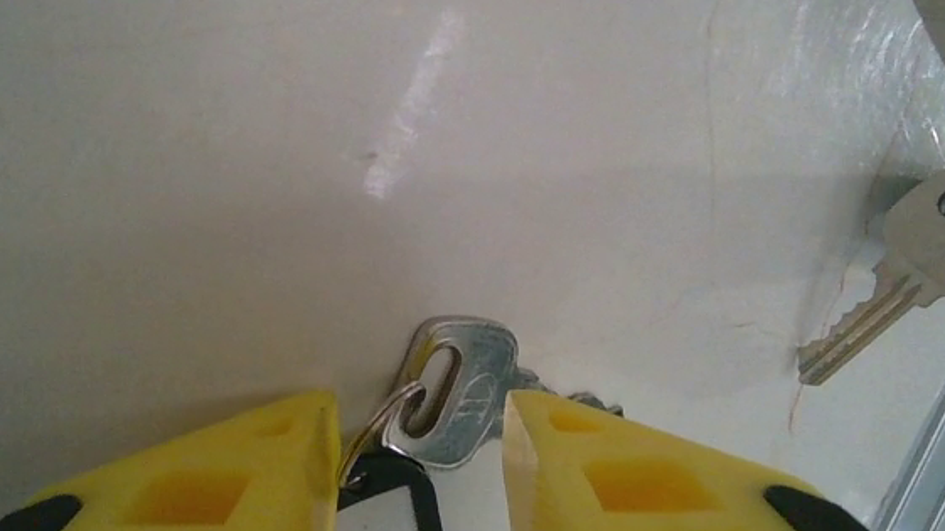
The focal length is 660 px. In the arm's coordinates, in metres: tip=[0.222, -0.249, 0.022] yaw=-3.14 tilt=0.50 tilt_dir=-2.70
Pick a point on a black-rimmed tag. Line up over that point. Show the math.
Black-rimmed tag: at (391, 530)
Going straight down, the gripper lands at: (402, 399)
Offset right in the image ≈ -0.001 m
Offset up in the image ≈ -0.024 m
Image right, in the arm's axes = (cos(yaw), sin(yaw)) = (cos(-3.14), sin(-3.14)) = (-1.000, -0.002)
Image up, in the arm's axes = (-sin(yaw), cos(yaw)) = (0.002, -1.000)
Move = offset right × image right + offset up × image up = -0.001 × (-1.000, -0.002) + (-0.024) × (0.002, -1.000) = (0.001, 0.024) m
New position = tip + move = (0.222, -0.249) + (0.001, 0.024) = (0.223, -0.225) m
Distance to move = √(0.001² + 0.024²) = 0.024 m
Lined up before moving (within 0.02 m)? 0.024 ≥ 0.02, so no
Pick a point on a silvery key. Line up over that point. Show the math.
Silvery key: at (462, 385)
Going straight down, the gripper lands at: (402, 399)
Offset right in the image ≈ 0.010 m
Offset up in the image ≈ 0.000 m
Image right, in the arm's axes = (cos(yaw), sin(yaw)) = (cos(-3.14), sin(-3.14)) = (-1.000, -0.002)
Image up, in the arm's axes = (-sin(yaw), cos(yaw)) = (0.002, -1.000)
Move = offset right × image right + offset up × image up = 0.010 × (-1.000, -0.002) + 0.000 × (0.002, -1.000) = (-0.010, 0.000) m
New position = tip + move = (0.222, -0.249) + (-0.010, 0.000) = (0.212, -0.249) m
Distance to move = √((-0.010)² + 0.000²) = 0.010 m
Lined up before moving (within 0.02 m)? 0.010 < 0.02, so yes
